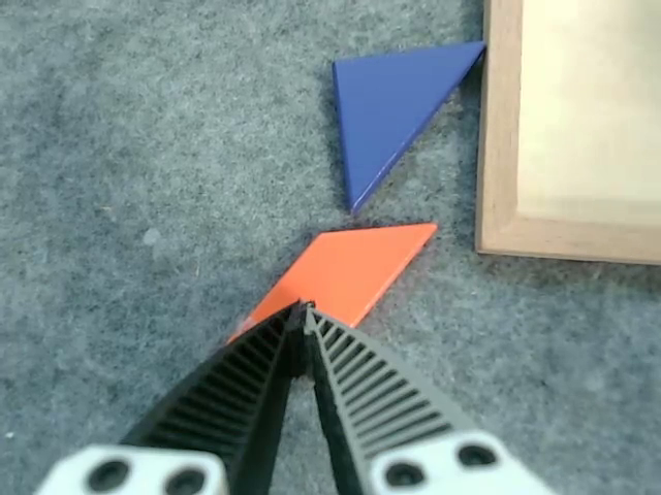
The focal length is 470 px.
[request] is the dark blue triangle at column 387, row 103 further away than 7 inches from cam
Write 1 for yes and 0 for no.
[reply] 0
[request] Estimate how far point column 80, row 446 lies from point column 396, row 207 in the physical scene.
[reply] ~4.7 inches.
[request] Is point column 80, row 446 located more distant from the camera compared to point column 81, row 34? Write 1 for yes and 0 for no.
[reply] 0
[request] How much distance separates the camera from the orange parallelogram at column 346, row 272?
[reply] ~5.2 inches.
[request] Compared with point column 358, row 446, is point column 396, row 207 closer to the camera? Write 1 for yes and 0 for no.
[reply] 0
